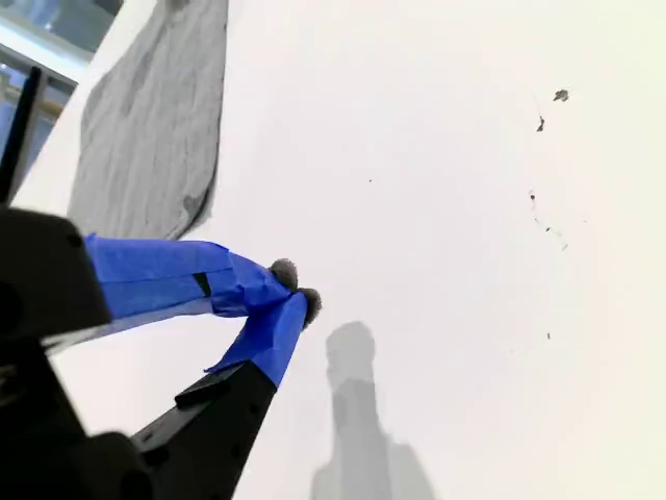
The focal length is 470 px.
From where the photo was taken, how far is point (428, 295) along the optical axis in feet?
0.439

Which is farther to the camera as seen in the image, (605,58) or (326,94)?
(326,94)

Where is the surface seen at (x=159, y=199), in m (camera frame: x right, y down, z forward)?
(-0.115, -0.032, 0.307)

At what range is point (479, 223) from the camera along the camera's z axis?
12.8 centimetres

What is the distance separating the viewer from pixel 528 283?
11.4cm

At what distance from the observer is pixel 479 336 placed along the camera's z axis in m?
0.120

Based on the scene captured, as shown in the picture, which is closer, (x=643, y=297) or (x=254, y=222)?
(x=643, y=297)

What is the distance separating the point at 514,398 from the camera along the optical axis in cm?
10.9

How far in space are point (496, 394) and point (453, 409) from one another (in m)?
0.013

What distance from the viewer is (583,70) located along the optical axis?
0.118 m

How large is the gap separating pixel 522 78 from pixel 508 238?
0.045 m

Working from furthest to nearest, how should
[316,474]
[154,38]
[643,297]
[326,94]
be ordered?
[154,38]
[326,94]
[316,474]
[643,297]

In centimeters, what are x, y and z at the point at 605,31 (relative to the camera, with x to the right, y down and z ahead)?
(6.6, -5.4, 11.6)

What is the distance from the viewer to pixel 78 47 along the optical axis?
2279mm

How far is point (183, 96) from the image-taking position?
0.328m

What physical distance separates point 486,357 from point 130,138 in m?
0.359

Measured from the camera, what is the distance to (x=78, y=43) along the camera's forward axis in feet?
7.543

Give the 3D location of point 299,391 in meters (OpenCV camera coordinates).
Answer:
(-0.013, 0.049, 0.162)

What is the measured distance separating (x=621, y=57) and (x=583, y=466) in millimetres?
92

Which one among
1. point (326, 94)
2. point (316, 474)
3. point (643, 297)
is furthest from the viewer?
point (326, 94)

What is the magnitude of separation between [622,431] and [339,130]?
137 millimetres

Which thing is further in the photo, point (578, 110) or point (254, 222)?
point (254, 222)
